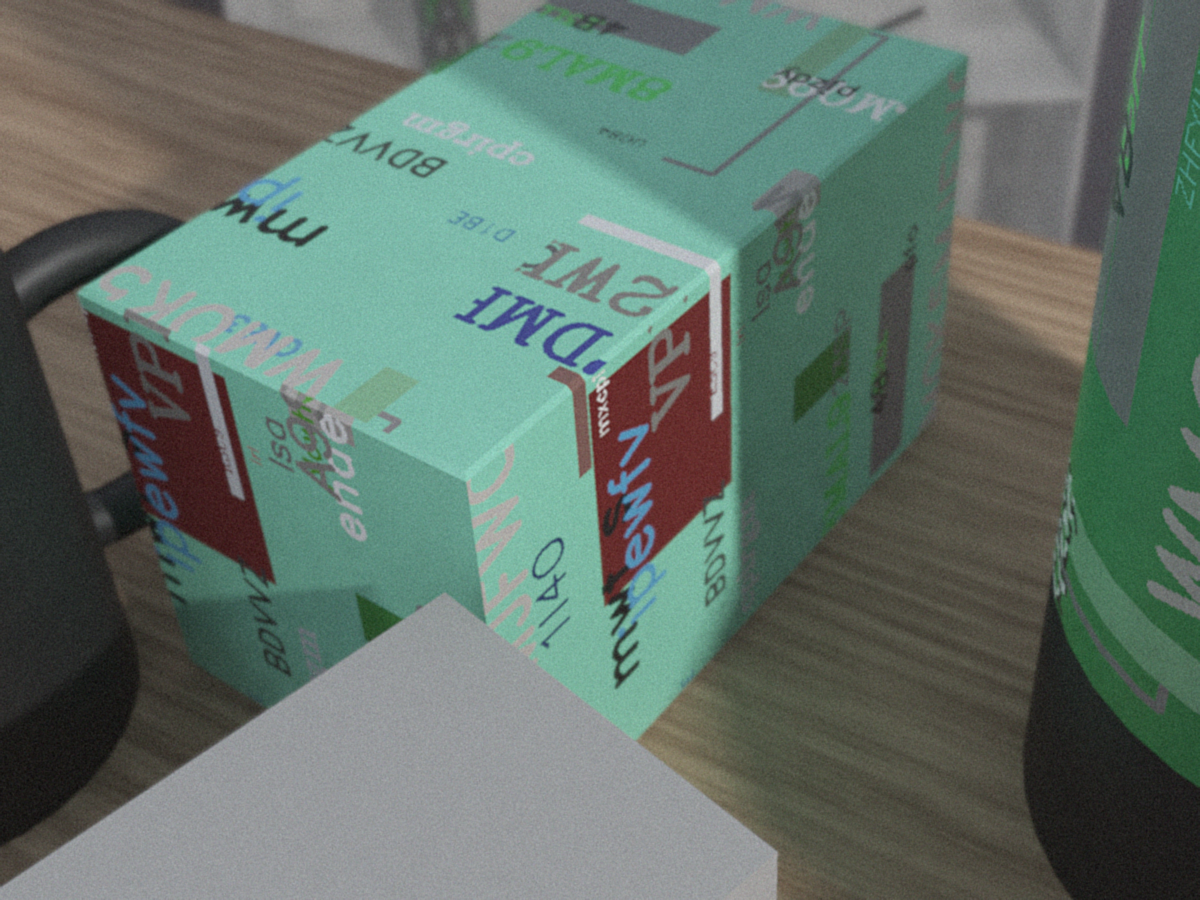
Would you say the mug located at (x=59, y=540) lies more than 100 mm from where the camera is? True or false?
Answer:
True
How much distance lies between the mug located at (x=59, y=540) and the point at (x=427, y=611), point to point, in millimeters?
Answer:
69
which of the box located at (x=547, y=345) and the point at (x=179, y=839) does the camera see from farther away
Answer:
box located at (x=547, y=345)
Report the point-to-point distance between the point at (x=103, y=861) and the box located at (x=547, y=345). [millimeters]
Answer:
81
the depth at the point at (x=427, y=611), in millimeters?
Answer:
204
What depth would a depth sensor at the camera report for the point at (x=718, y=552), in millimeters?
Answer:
260
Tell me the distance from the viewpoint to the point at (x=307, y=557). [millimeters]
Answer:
232
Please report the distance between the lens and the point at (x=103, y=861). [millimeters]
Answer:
178
